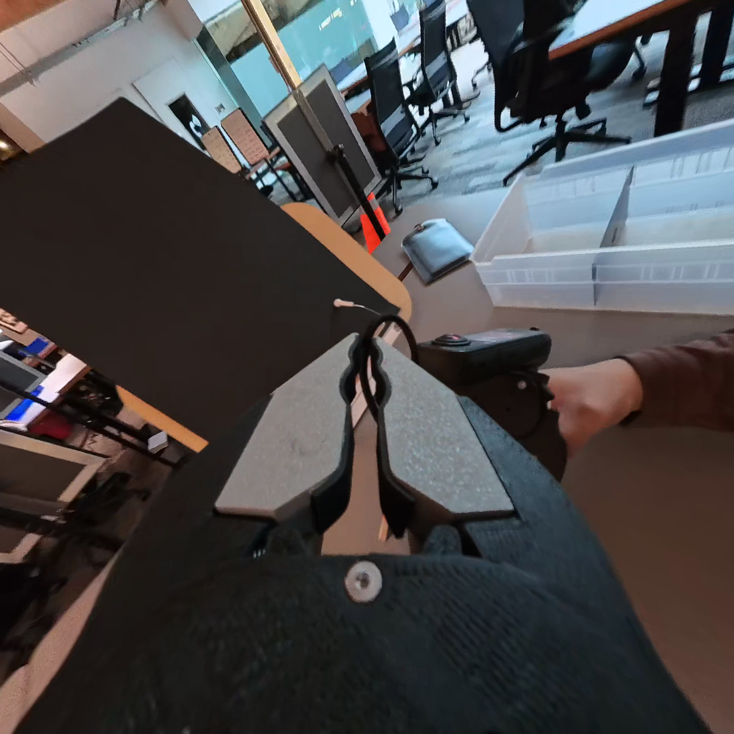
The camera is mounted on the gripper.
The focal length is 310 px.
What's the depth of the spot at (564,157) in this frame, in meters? 1.970
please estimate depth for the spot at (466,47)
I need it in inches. 193.4
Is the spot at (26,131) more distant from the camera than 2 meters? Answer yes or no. Yes
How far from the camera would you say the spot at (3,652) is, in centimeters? 172.0
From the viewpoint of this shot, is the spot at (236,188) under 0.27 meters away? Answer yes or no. No
